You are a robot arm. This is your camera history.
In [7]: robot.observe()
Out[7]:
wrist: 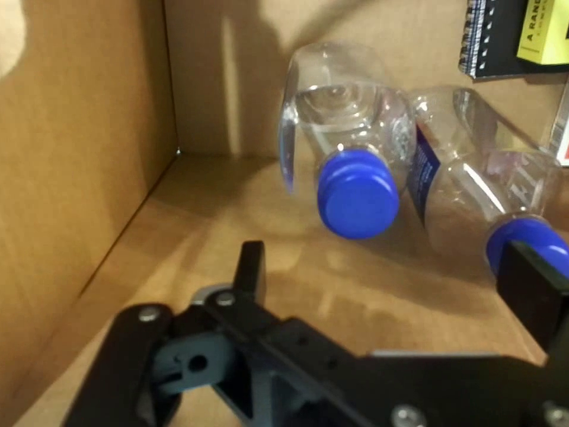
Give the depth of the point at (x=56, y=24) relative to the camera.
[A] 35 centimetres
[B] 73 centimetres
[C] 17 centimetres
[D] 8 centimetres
[C]
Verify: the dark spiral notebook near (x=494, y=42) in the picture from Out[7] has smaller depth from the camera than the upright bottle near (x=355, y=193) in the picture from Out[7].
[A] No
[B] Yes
[A]
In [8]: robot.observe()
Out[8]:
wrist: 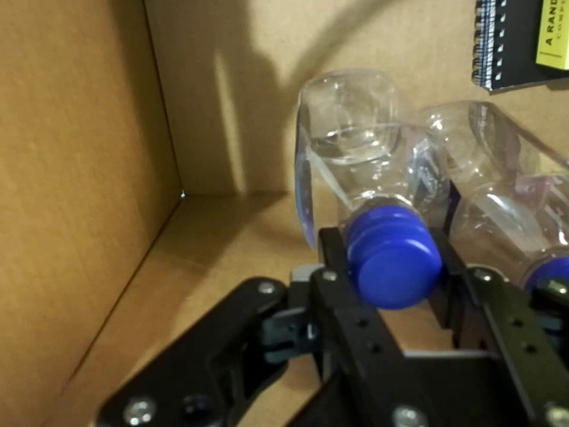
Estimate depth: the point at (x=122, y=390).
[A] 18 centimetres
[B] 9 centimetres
[B]
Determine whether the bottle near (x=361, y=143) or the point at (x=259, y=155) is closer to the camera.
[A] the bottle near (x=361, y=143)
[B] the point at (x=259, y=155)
[A]
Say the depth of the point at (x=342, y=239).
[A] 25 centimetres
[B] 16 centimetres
[B]
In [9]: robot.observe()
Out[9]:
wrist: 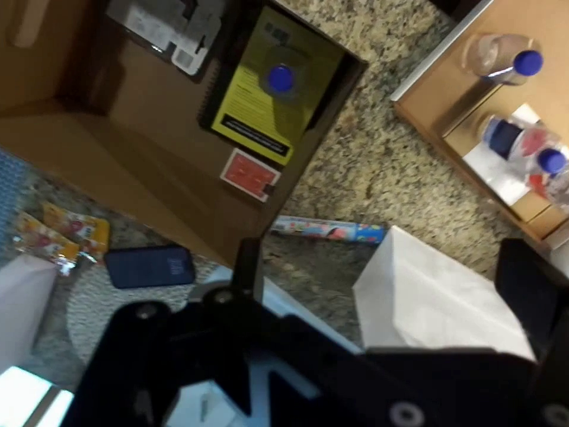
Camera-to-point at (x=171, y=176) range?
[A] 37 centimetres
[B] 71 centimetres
[B]
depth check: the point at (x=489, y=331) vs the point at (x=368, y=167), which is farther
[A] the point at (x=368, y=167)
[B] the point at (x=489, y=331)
[A]
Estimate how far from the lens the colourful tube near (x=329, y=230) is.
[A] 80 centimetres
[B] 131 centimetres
[A]
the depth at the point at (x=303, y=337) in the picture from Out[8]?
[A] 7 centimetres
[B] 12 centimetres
[B]
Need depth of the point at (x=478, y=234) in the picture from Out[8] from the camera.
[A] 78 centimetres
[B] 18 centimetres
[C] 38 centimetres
[B]
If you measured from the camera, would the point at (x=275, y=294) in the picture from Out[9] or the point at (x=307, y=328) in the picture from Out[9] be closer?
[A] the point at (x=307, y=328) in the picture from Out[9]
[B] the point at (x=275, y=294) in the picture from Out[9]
[A]
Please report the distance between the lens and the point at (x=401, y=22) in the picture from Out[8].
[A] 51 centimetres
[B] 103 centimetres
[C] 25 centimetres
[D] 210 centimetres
[C]
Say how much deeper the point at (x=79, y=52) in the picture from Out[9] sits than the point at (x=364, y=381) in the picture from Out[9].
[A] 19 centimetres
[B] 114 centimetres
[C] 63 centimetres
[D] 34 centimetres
[C]
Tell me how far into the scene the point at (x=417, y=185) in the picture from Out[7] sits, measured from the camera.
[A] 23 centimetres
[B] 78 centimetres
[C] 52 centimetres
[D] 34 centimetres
[A]
